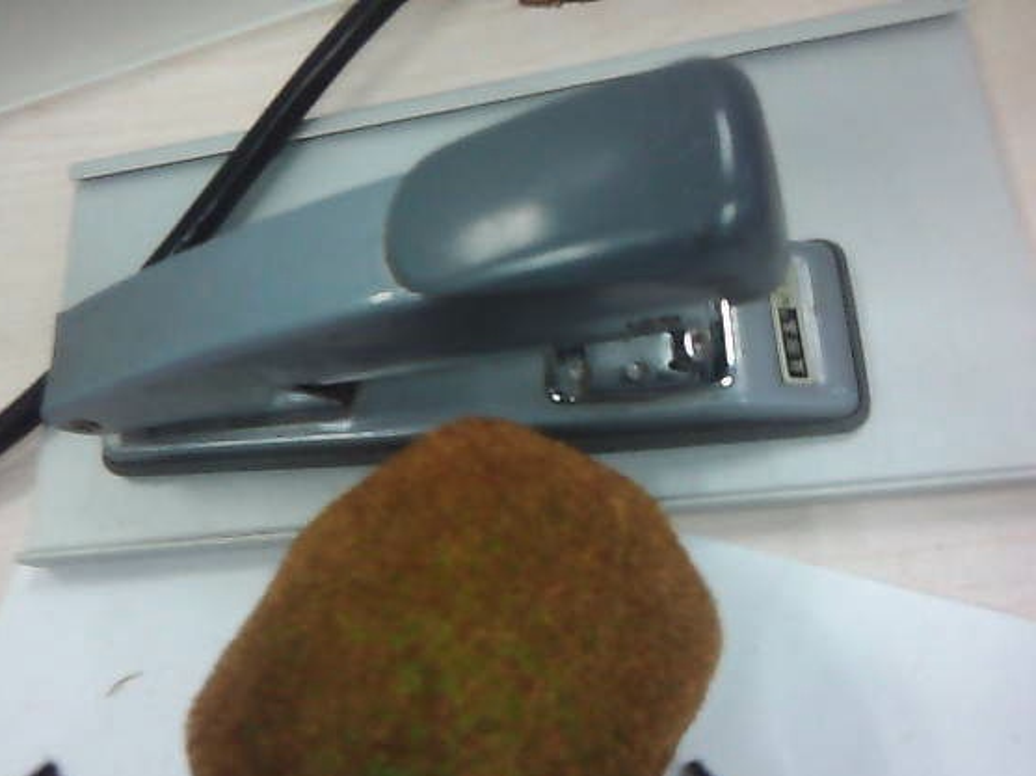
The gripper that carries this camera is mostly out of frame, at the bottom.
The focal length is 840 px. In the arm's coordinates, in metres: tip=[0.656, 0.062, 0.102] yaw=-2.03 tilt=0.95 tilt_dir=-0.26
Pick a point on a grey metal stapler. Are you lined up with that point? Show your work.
Grey metal stapler: pixel (460, 298)
Where the gripper would land, going straight down: (372, 773)
Gap right in the image: about 0.012 m
Gap up in the image: about 0.055 m
Image right, in the arm's axes = (cos(yaw), sin(yaw)) = (cos(-2.03), sin(-2.03)) = (-0.443, -0.896)
Image up, in the arm's axes = (-sin(yaw), cos(yaw)) = (0.896, -0.443)
Move = gap right * image right + gap up * image up = 0.012 * (-0.443, -0.896) + 0.055 * (0.896, -0.443) = (0.044, -0.035) m
Target = tip + move = (0.656, 0.062) + (0.044, -0.035) = (0.700, 0.027) m
Distance to move = sqrt(0.044^2 + (-0.035)^2) = 0.056 m
Lined up (within 0.02 m)? 0.056 >= 0.02, so no
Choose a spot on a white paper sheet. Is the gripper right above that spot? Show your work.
White paper sheet: pixel (888, 706)
Where the gripper would land, going straight down: (372, 773)
Gap right in the image: about 0.063 m
Gap up in the image: about 0.011 m
Image right, in the arm's axes = (cos(yaw), sin(yaw)) = (cos(-2.03), sin(-2.03)) = (-0.443, -0.896)
Image up, in the arm's axes = (-sin(yaw), cos(yaw)) = (0.896, -0.443)
Move = gap right * image right + gap up * image up = 0.063 * (-0.443, -0.896) + 0.011 * (0.896, -0.443) = (-0.018, -0.061) m
Target = tip + move = (0.656, 0.062) + (-0.018, -0.061) = (0.638, 0.001) m
Distance to move = sqrt((-0.018)^2 + (-0.061)^2) = 0.064 m
Lined up (within 0.02 m)? 0.064 >= 0.02, so no
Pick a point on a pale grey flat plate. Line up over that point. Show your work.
Pale grey flat plate: pixel (925, 207)
Where the gripper would land, going straight down: (372, 773)
Gap right in the image: about 0.079 m
Gap up in the image: about 0.090 m
Image right, in the arm's axes = (cos(yaw), sin(yaw)) = (cos(-2.03), sin(-2.03)) = (-0.443, -0.896)
Image up, in the arm's axes = (-sin(yaw), cos(yaw)) = (0.896, -0.443)
Move = gap right * image right + gap up * image up = 0.079 * (-0.443, -0.896) + 0.090 * (0.896, -0.443) = (0.046, -0.111) m
Target = tip + move = (0.656, 0.062) + (0.046, -0.111) = (0.702, -0.049) m
Distance to move = sqrt(0.046^2 + (-0.111)^2) = 0.120 m
Lined up already (within 0.02 m)? 0.120 >= 0.02, so no
